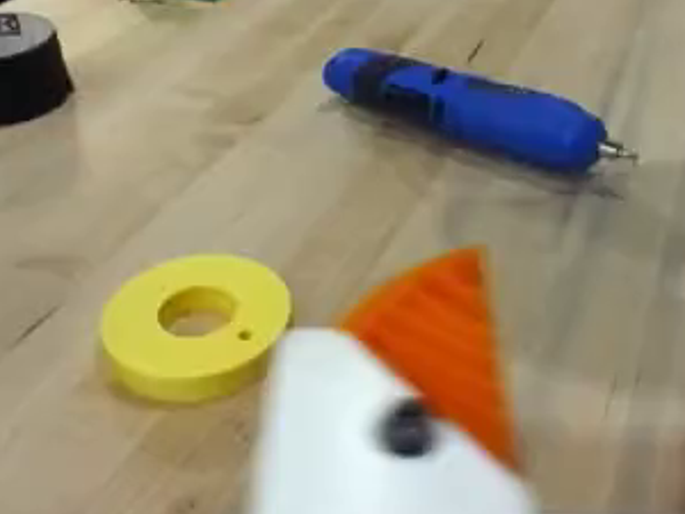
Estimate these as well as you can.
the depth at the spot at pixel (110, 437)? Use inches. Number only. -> 14.7
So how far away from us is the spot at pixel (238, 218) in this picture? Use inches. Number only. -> 19.7
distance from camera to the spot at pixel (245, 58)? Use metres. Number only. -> 0.677
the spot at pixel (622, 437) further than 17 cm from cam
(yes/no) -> yes
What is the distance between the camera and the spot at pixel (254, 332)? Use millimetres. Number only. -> 399
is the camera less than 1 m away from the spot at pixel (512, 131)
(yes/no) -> yes
